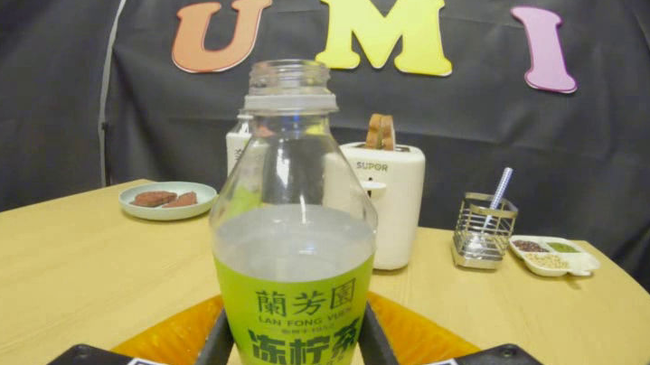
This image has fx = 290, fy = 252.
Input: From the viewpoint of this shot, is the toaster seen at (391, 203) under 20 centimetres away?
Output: no
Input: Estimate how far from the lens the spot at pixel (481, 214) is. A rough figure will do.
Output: Roughly 33 centimetres.
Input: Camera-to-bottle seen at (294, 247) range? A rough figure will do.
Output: Somewhere near 9 centimetres.
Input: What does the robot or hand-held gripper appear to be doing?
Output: Grasping a drink bottle
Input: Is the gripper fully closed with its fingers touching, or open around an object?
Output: Open around an object
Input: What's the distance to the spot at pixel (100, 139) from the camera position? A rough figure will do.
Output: Depth: 83 centimetres.
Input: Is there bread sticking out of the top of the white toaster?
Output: Yes, there is
